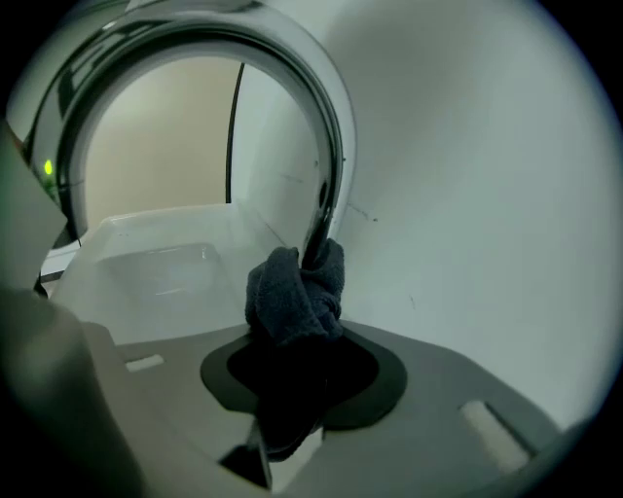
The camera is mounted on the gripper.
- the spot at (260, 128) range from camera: 31.8 centimetres.
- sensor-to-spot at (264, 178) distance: 32.6 centimetres.
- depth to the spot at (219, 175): 64.6 centimetres.
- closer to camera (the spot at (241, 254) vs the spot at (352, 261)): The spot at (352, 261).
